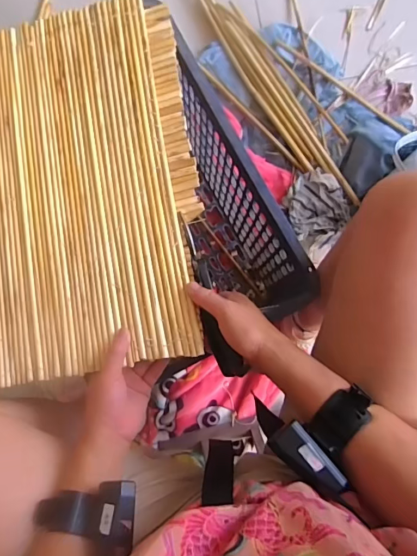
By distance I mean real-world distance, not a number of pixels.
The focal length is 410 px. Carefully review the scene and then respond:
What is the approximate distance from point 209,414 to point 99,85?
1.991 ft

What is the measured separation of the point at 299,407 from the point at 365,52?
2.756 feet

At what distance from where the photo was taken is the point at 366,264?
0.401 m

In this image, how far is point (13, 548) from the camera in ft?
1.204

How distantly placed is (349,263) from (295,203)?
39.4 cm

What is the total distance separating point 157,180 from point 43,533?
398 millimetres

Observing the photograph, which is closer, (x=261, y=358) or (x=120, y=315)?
(x=261, y=358)

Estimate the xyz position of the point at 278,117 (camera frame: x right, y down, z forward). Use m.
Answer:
(0.138, -0.324, 0.858)

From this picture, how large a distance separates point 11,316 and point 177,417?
1.361 ft

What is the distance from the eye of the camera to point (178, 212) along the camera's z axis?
494 millimetres

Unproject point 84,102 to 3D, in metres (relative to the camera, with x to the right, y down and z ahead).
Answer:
(-0.166, -0.230, 0.533)

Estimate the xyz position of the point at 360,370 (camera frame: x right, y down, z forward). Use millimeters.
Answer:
(147, 91, 410)

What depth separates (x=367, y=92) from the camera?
3.025 ft

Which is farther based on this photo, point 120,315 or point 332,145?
point 332,145

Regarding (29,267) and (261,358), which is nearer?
(261,358)

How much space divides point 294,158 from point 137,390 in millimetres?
580

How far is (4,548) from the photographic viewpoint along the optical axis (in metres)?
0.364

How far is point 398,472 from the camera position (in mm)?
352

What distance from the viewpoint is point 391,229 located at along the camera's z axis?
1.249 feet

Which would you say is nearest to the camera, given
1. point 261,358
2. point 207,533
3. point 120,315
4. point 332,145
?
point 207,533

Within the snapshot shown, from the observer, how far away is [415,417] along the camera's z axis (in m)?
0.392

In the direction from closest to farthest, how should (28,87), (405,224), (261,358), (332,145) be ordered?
(405,224)
(261,358)
(28,87)
(332,145)

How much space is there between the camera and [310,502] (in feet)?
1.069
